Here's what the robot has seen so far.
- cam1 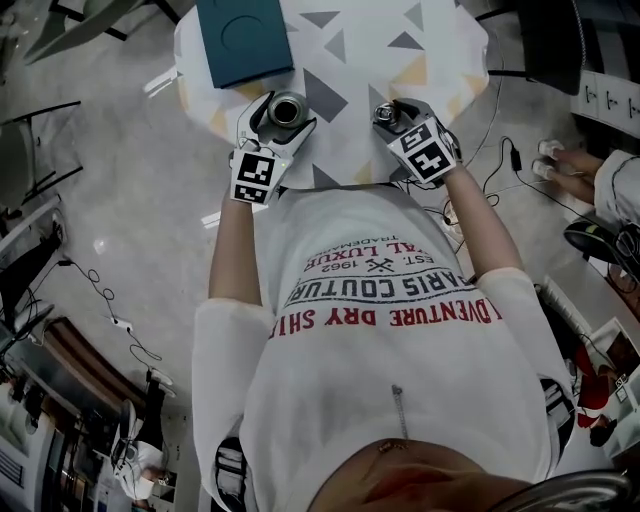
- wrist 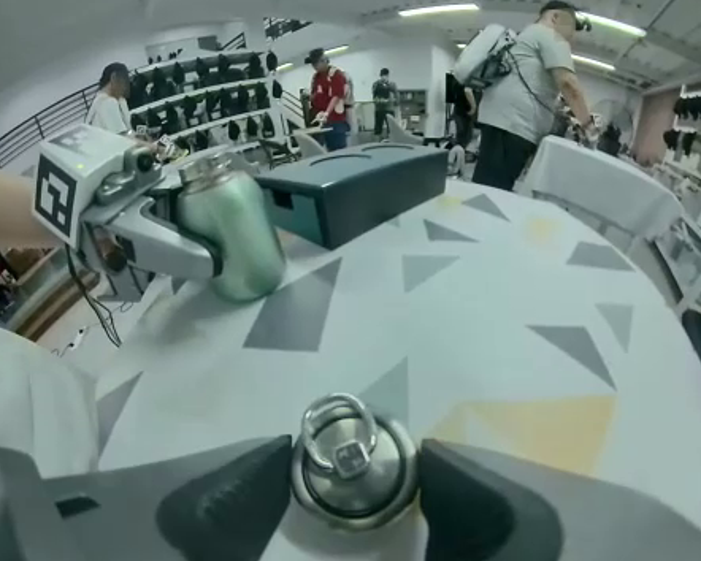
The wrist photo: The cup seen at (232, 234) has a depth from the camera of 174 mm.
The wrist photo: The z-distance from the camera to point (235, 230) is 174 mm.
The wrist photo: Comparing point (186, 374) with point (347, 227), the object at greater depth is point (347, 227).
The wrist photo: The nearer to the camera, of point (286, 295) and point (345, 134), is point (286, 295).
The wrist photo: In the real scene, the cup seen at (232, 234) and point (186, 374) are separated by 113 mm, point to point.
